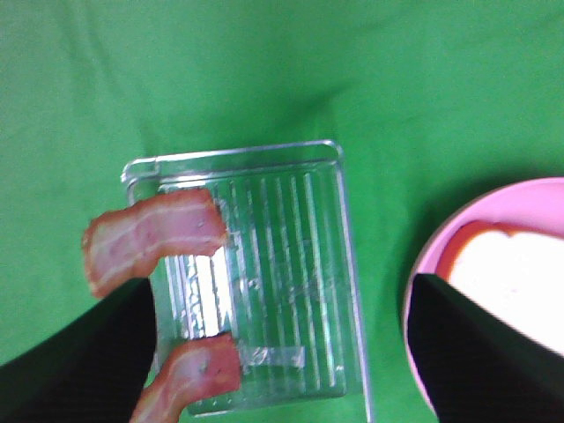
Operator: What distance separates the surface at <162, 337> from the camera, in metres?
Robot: Approximately 0.315 m.
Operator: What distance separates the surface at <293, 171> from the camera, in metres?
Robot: Approximately 0.314 m.
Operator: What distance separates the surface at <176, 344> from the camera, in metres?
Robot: Approximately 0.315 m.
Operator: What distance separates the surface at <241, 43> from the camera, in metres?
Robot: Approximately 0.307 m.
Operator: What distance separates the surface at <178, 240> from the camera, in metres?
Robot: Approximately 0.308 m.
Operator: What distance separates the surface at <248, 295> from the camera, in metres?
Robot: Approximately 0.318 m.
